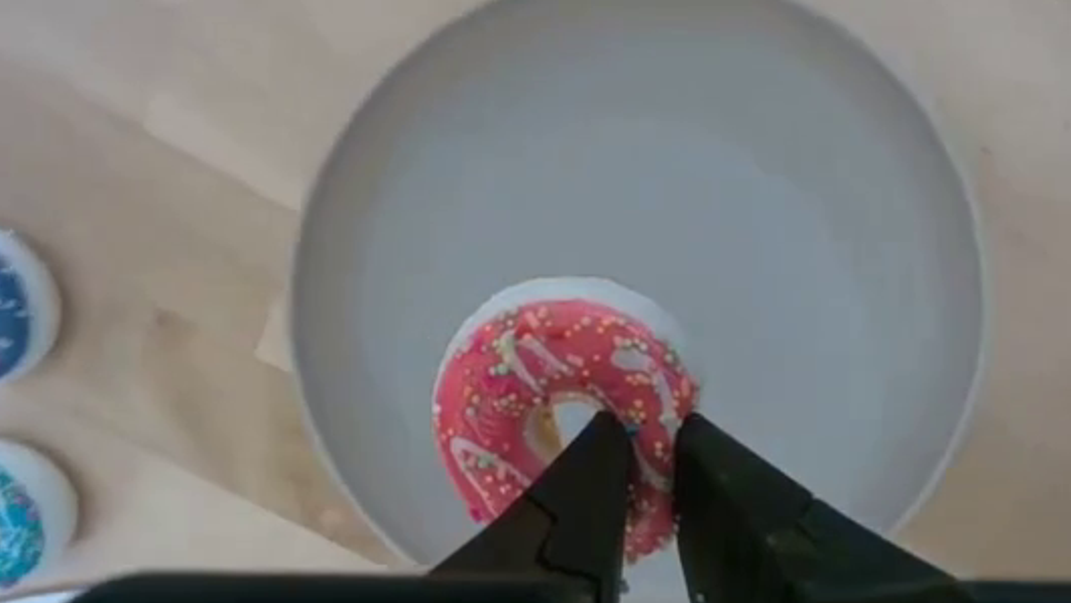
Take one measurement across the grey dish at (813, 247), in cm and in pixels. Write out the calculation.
True span ≈ 18.5 cm
Edge pixels: (294, 285), (977, 240)
Span in the image = √((977 - 294)² + (285 - 240)²) = 684 px
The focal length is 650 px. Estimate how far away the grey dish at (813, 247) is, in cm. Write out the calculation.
Depth = focal length × true span / span in the image = 650 × 18.5 / 684 = 17.6 cm
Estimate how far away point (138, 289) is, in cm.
19.6
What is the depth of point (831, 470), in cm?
19.8
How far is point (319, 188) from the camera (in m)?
0.174
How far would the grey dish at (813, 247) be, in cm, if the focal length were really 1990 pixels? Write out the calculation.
Depth = focal length × true span / span in the image = 1990 × 18.5 / 684 = 53.8 cm
